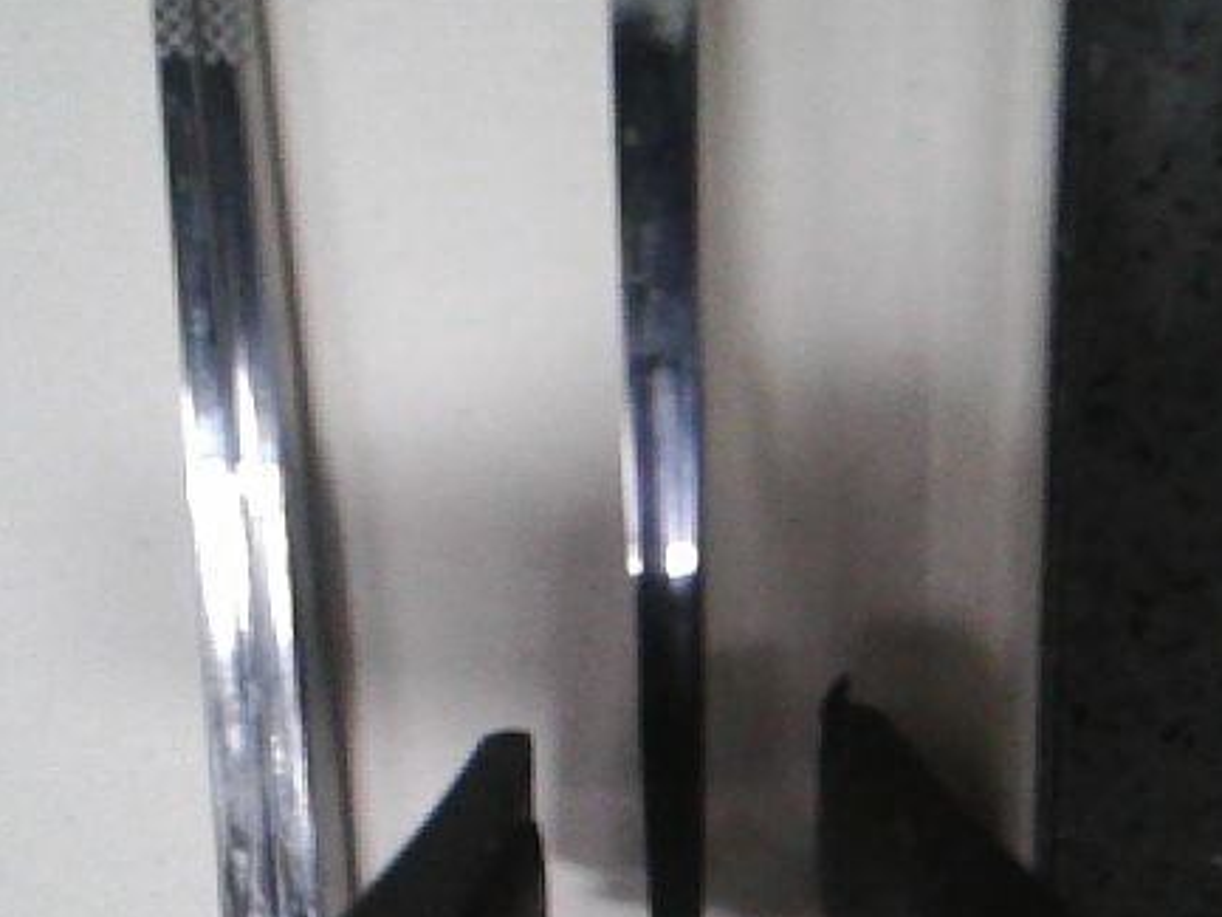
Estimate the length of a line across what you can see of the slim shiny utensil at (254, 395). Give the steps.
True size ≈ 1.2 cm
Opposite edges: (182, 402), (300, 392)
Size in pixels = √((300 - 182)² + (402 - 392)²) = 118 px
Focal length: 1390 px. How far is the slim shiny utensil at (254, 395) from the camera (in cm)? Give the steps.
Distance = focal length × true size / size in pixels = 1390 × 1.2 / 118 = 14.1 cm
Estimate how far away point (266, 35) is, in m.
0.12
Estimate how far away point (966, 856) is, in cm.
8.8
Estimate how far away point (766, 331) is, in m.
0.12
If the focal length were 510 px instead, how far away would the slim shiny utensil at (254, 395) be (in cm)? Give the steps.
Distance = focal length × true size / size in pixels = 510 × 1.2 / 118 = 5.2 cm
